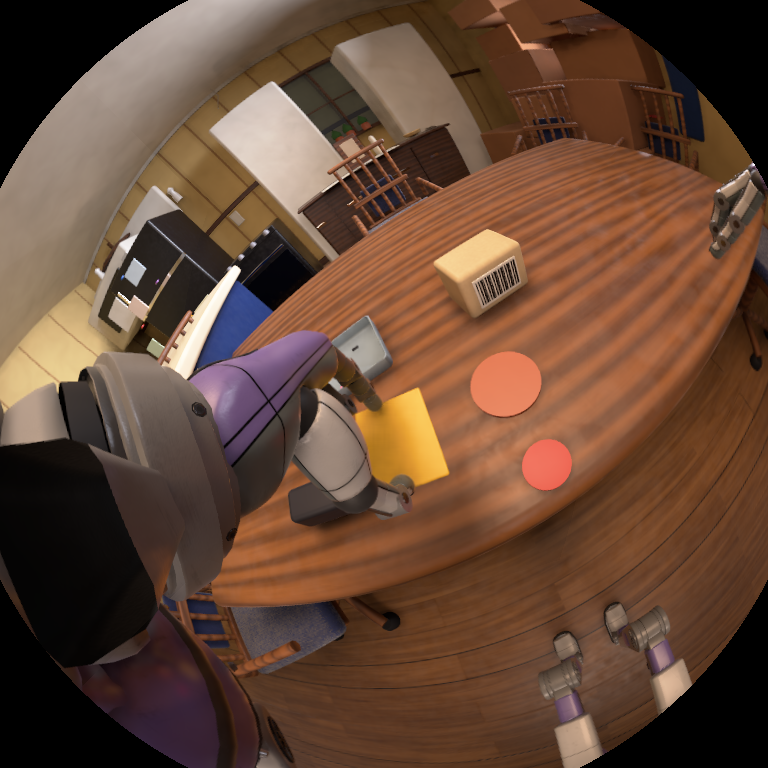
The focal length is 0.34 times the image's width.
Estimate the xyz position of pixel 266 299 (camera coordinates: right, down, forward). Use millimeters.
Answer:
(-1302, -936, 2574)

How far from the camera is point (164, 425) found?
0.112 ft

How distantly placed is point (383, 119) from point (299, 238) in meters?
1.890

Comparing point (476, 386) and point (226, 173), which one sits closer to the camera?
point (476, 386)

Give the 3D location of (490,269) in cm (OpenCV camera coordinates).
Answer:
(16.2, -17.4, 34.6)

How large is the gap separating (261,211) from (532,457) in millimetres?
3592

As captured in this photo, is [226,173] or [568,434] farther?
[226,173]

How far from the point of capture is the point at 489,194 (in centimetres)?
62.1

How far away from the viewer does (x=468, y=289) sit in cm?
36.2

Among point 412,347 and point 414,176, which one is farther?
point 414,176

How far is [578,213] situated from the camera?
0.392 meters

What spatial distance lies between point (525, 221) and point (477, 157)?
3045mm

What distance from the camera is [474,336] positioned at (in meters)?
0.395

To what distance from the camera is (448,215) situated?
0.663 metres

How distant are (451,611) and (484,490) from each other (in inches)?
34.40

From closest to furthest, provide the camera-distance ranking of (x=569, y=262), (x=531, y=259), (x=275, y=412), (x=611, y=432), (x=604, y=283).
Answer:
(x=275, y=412), (x=611, y=432), (x=604, y=283), (x=569, y=262), (x=531, y=259)

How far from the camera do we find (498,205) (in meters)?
0.562

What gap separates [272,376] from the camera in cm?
7.5

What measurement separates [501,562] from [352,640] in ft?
2.595

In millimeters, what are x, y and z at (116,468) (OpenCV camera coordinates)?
(-19, 6, 11)

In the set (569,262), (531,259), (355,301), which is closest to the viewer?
(569,262)

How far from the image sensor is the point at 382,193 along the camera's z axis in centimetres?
146.1

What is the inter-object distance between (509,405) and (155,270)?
3.150 metres
